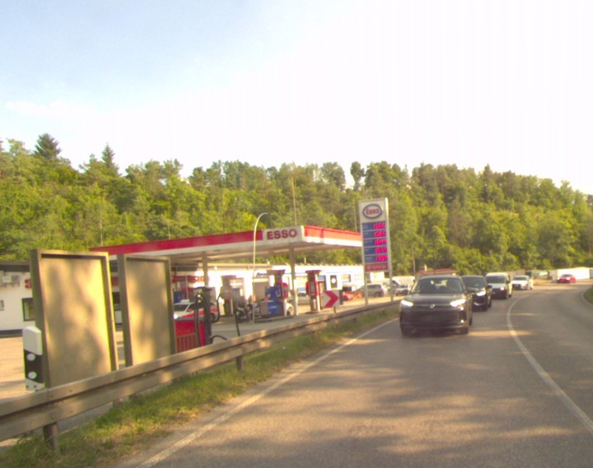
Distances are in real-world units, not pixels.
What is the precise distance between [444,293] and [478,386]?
24.9 ft

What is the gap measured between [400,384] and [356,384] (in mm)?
751

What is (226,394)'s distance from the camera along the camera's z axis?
779cm

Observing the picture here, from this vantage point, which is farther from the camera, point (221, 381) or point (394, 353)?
point (394, 353)

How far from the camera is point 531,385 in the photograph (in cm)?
668

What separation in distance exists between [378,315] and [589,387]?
1331 centimetres

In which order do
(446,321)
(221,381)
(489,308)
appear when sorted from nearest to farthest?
(221,381) < (446,321) < (489,308)

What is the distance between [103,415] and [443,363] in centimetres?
585

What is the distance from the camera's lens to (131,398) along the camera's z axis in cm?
609

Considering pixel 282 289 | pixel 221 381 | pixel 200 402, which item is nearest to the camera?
pixel 200 402

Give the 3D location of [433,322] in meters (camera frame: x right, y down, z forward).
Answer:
(3.48, 2.20, 12.18)

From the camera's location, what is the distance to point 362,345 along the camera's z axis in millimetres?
12571

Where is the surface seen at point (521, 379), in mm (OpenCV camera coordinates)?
(3513, 2266, 7136)

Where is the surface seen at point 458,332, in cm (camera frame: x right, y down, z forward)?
(476, 285, 1390)

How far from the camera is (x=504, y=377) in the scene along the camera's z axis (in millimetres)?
7448

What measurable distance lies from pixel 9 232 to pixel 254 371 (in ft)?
301

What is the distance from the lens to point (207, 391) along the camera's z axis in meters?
8.19

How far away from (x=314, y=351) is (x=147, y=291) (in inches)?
173

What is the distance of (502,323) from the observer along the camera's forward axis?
15.8 m

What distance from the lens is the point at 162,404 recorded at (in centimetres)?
776

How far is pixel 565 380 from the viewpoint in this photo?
6855 mm

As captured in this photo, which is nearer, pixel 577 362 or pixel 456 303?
pixel 577 362

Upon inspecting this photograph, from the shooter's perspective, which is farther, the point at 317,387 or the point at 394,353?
the point at 394,353
